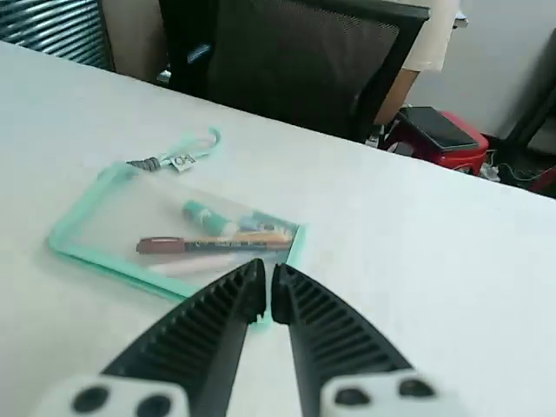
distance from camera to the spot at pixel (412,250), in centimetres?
41.0 centimetres
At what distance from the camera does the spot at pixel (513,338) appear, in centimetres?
35.4 centimetres
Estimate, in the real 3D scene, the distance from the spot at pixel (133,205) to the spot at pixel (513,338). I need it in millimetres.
373 millimetres
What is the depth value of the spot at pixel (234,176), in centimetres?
44.2 centimetres
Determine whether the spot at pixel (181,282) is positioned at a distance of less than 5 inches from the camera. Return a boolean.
False
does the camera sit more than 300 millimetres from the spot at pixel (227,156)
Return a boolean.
True
